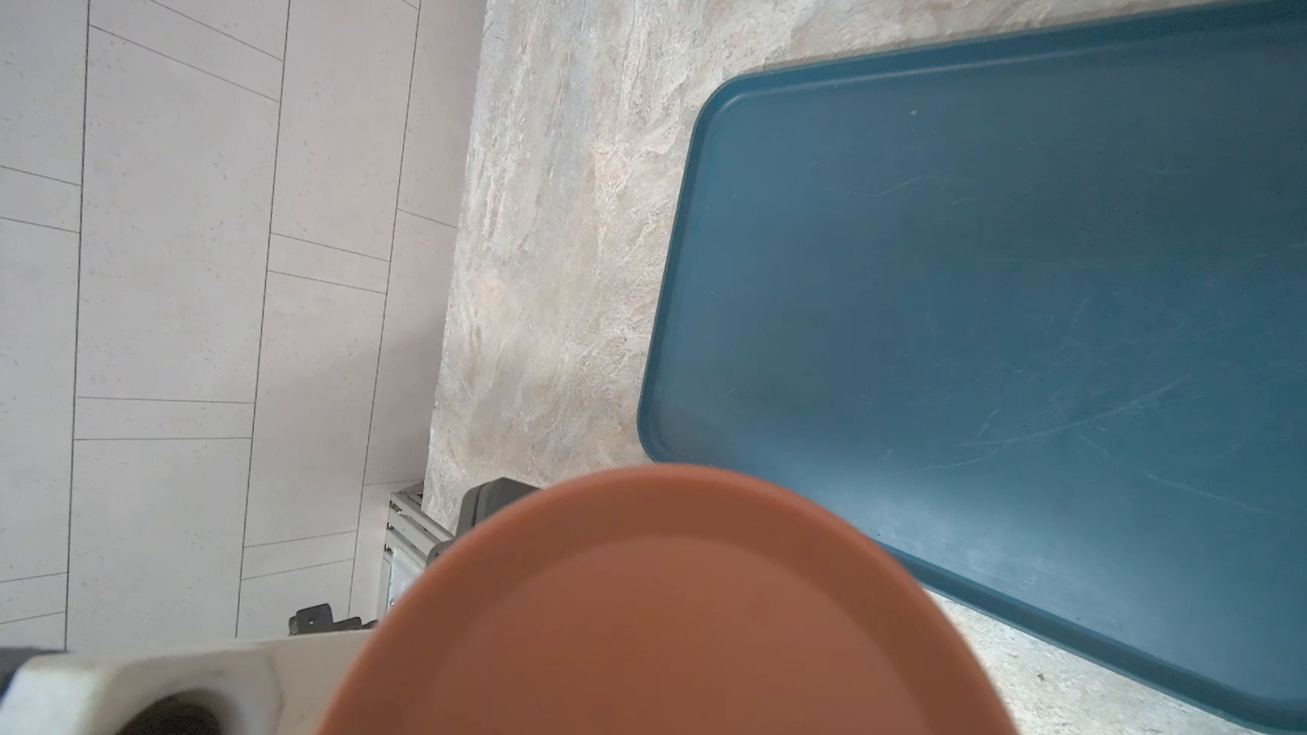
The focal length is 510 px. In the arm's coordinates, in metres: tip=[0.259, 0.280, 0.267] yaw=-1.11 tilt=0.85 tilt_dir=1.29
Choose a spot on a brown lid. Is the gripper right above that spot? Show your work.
Brown lid: pixel (722, 714)
Going straight down, the gripper lands at: (948, 528)
Gap right in the picture ≈ 0.023 m, after correcting for the viewing angle (in raw pixels, the point is left of the landing spot)
Gap up in the picture ≈ 0.010 m, after correcting for the viewing angle (in raw pixels, the point is below the landing spot)
Picture right, in the arm's axes = (cos(yaw), sin(yaw)) = (cos(-1.11), sin(-1.11)) = (0.445, -0.896)
Picture up, in the arm's axes = (-sin(yaw), cos(yaw)) = (0.896, 0.445)
Move = gap right × picture right + gap up × picture up = 0.023 × (0.445, -0.896) + 0.010 × (0.896, 0.445) = (0.019, -0.016) m
Target = tip + move = (0.259, 0.280) + (0.019, -0.016) = (0.278, 0.264) m
Distance to move = √(0.019² + (-0.016)²) = 0.025 m
Lined up (within 0.02 m)? 0.025 ≥ 0.02, so no
